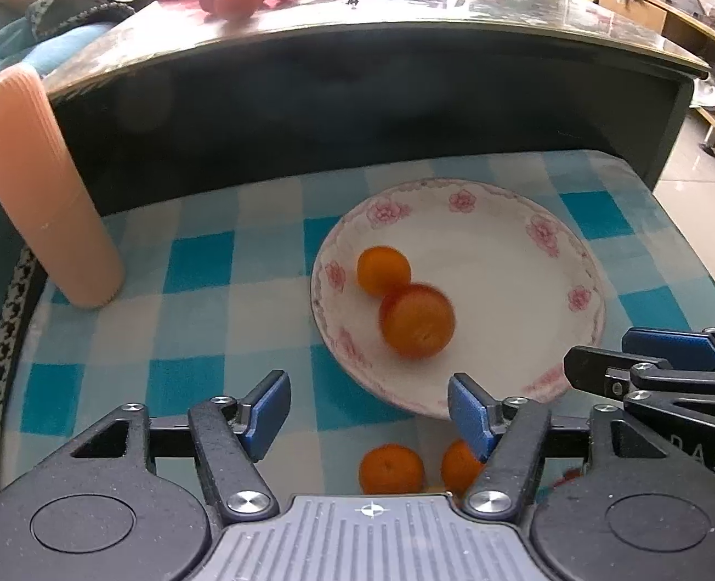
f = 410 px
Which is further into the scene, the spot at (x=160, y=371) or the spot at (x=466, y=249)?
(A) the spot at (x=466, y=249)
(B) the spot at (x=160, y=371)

A

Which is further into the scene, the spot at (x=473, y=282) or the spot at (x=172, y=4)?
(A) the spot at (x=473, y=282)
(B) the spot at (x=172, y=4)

B

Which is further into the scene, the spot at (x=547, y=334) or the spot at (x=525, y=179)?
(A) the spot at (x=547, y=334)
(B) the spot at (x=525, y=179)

B

